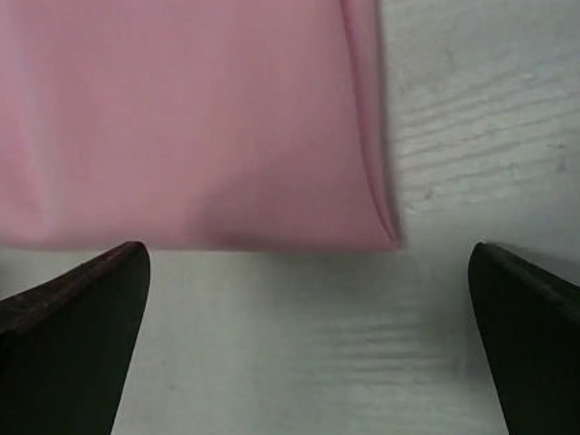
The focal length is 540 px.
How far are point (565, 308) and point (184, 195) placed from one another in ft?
0.456

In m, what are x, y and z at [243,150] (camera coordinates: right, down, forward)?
(-0.016, -0.023, 0.184)

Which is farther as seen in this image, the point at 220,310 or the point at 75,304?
the point at 220,310

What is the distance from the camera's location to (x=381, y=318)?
0.165 m

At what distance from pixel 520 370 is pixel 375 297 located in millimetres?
58

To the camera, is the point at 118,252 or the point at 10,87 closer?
the point at 118,252

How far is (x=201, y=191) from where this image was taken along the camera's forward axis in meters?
0.195

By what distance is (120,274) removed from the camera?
0.132m

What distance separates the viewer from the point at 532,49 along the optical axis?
13.5cm

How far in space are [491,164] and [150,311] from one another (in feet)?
0.457

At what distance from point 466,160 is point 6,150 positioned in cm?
20.4

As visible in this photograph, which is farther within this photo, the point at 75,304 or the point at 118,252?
the point at 118,252

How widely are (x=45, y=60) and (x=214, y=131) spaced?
0.097 metres

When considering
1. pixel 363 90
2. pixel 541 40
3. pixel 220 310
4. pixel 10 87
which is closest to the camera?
pixel 541 40

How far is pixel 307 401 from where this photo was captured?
7.16 inches

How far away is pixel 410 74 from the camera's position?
15.2cm

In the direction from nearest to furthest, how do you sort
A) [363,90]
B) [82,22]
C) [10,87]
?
[363,90] < [82,22] < [10,87]

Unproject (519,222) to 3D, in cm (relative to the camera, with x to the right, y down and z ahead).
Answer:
(6.2, 0.1, 14.2)

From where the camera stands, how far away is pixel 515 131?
0.460 ft

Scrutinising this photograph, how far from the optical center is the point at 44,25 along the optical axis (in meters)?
0.228

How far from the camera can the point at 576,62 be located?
0.131m

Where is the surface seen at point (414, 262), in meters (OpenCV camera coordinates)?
(0.037, 0.013, 0.158)

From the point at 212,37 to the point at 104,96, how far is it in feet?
0.188
